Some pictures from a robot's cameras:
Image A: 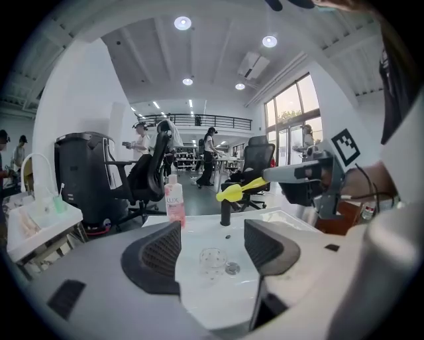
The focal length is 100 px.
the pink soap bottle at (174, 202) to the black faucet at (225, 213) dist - 20 cm
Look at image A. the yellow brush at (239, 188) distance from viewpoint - 19 cm
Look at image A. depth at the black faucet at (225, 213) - 38 cm
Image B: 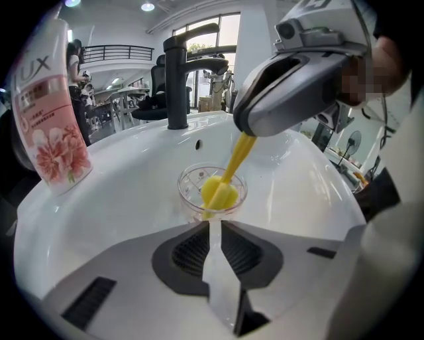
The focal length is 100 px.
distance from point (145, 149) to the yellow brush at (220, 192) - 11 cm
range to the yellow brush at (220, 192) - 9 cm
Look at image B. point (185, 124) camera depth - 20 cm
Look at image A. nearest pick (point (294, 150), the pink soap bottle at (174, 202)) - the pink soap bottle at (174, 202)
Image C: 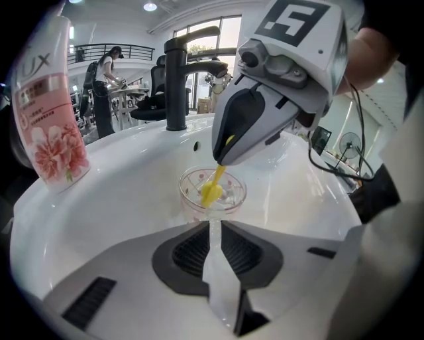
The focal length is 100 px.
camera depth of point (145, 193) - 11 cm
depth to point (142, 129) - 17 cm
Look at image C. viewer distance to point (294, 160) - 24 cm
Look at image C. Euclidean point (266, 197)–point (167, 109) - 29 cm
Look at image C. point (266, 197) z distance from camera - 22 cm
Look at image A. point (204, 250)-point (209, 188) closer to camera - point (204, 250)
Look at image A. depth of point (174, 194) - 33 cm
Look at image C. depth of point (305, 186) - 19 cm
